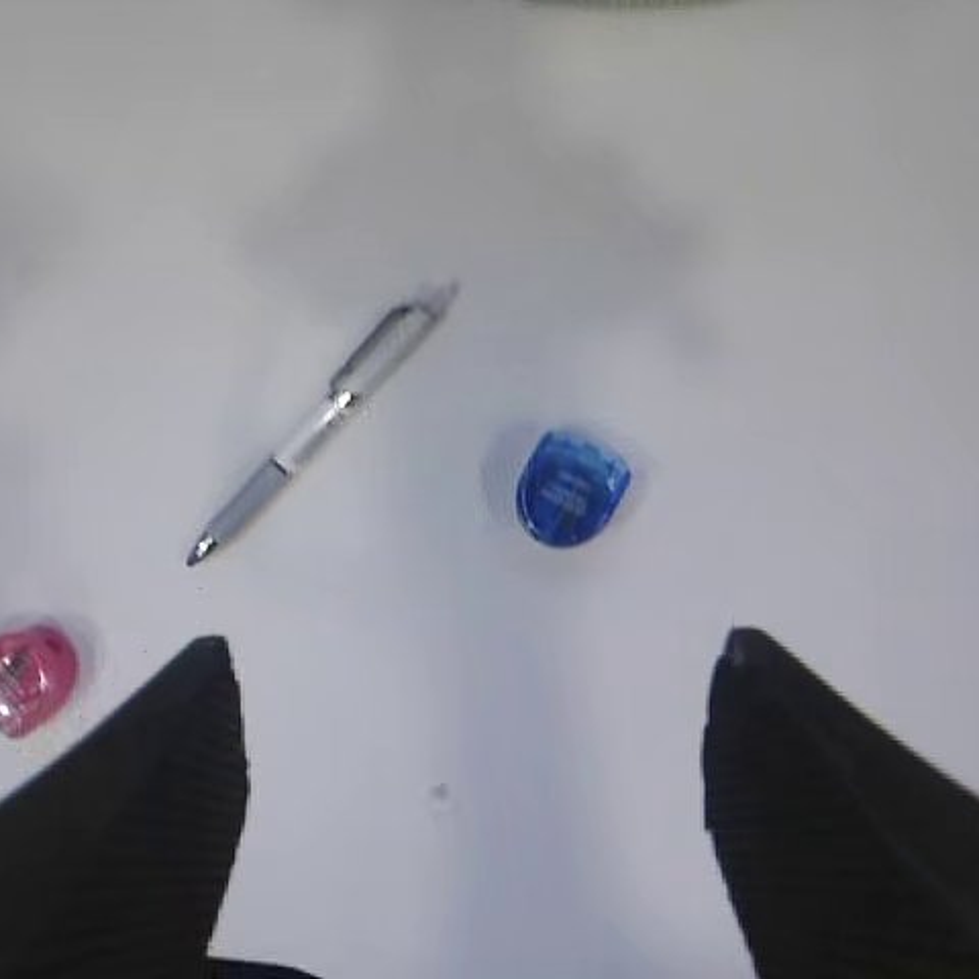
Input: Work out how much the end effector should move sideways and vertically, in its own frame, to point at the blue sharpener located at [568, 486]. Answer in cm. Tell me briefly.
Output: Move 4 cm to the right and 9 cm down.
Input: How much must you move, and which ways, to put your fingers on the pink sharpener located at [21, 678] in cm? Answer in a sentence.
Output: The arm brings its fingertips to the pink sharpener located at [21, 678] by translating the gripper 17 cm to the left, 17 cm down and 22 cm forward.
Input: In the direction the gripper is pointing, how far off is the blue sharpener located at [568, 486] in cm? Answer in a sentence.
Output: Counting only the direction the gripper points, the blue sharpener located at [568, 486] is ahead of the jaw tips by 22 cm.
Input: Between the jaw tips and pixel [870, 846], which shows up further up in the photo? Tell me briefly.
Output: In the photo, the jaw tips appear further up.
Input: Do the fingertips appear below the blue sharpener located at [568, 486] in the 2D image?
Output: Yes.
